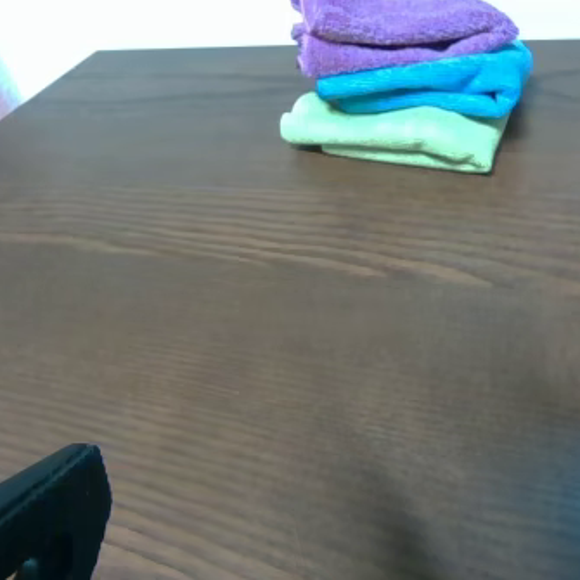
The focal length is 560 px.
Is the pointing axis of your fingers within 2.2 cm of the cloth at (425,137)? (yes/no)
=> No.
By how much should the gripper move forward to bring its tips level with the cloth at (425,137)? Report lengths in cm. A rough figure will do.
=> 31 cm along the approach axis.
